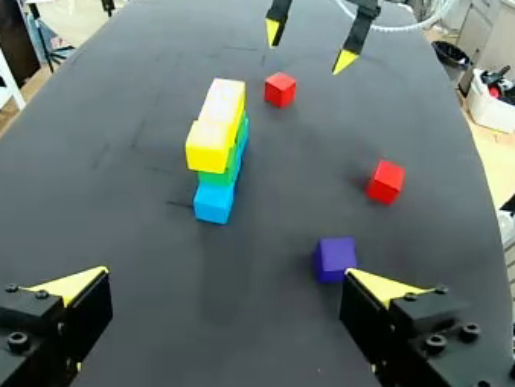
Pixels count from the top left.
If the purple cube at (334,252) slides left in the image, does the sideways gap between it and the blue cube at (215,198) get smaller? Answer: yes
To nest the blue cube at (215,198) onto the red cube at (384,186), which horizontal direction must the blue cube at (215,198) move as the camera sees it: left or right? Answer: right
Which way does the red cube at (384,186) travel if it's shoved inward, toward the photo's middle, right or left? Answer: left
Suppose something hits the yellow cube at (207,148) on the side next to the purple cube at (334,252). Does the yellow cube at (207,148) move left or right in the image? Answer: left
